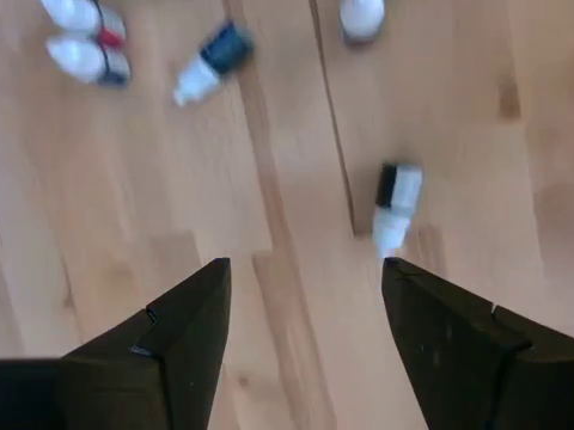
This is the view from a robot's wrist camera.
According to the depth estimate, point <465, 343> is 0.073 m from the camera.
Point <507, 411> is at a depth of 0.063 m.
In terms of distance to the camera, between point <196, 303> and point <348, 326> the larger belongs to point <348, 326>.
